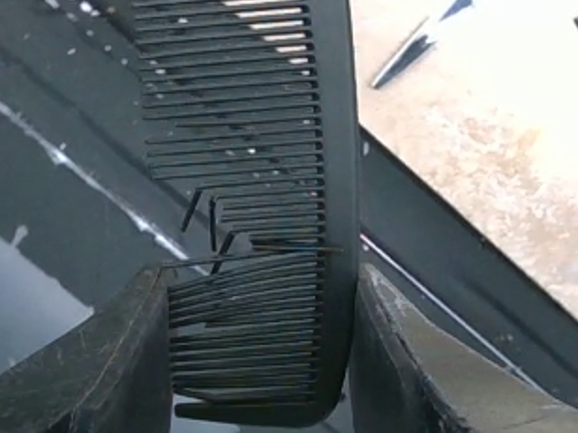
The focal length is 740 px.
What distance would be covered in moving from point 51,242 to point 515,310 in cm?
23.0

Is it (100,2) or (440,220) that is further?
(440,220)

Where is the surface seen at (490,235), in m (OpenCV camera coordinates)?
(0.098, 0.009, 0.364)

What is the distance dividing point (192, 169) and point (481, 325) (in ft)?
0.92

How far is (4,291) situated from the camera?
1.153 ft

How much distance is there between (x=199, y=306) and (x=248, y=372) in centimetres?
1.5

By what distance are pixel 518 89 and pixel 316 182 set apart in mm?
249

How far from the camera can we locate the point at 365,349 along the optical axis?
0.12 m

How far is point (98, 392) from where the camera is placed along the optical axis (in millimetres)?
83

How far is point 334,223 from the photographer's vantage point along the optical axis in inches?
5.06

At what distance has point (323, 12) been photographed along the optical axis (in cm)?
12.0

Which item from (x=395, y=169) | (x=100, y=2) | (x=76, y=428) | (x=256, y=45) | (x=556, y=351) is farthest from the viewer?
(x=556, y=351)

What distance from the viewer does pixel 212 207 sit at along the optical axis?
0.13 meters

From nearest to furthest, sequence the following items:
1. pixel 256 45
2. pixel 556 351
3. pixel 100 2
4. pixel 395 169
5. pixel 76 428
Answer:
1. pixel 76 428
2. pixel 256 45
3. pixel 100 2
4. pixel 395 169
5. pixel 556 351

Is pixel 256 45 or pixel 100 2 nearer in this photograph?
pixel 256 45

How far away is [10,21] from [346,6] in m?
0.25

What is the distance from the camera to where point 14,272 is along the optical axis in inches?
13.76

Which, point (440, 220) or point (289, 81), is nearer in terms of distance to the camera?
point (289, 81)

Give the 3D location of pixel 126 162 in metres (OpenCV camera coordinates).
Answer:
(-0.076, -0.025, 0.342)

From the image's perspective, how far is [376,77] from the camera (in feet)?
1.12

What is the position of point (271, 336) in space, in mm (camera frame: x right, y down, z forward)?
(-3, 21, 132)

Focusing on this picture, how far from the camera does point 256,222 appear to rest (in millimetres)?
129

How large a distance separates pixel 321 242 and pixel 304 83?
0.03 meters
